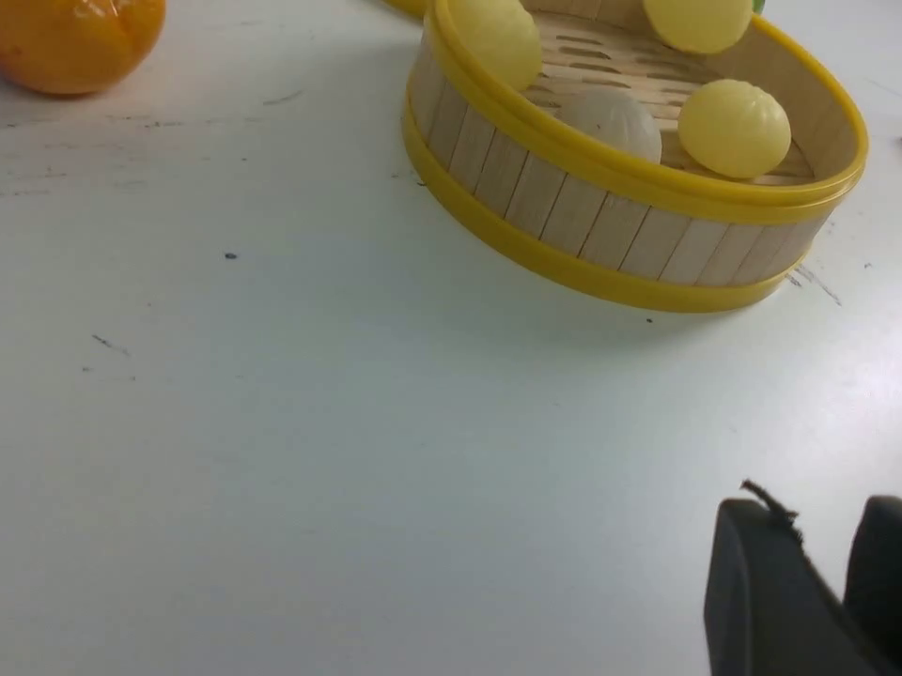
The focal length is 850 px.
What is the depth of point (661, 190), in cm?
33.7
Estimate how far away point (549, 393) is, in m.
0.328
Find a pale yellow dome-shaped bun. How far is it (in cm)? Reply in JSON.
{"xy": [733, 123], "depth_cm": 40.7}
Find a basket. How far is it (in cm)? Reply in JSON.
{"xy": [662, 236], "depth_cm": 35.3}
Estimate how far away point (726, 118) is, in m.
0.408
